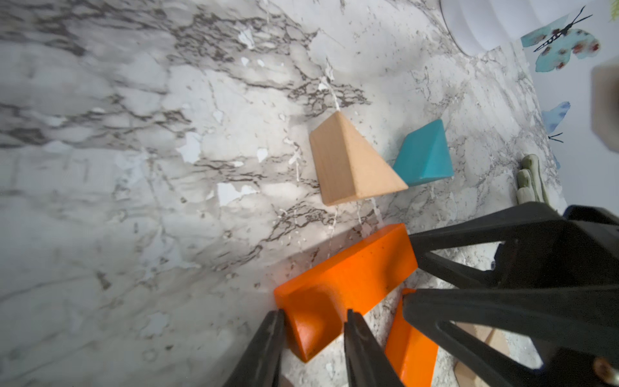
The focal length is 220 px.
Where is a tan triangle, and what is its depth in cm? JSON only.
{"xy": [355, 175], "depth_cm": 10.2}
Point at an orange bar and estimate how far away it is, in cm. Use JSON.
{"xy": [353, 280], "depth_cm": 10.4}
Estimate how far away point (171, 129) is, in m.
0.090
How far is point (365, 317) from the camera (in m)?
0.126
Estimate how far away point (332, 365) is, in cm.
11.1
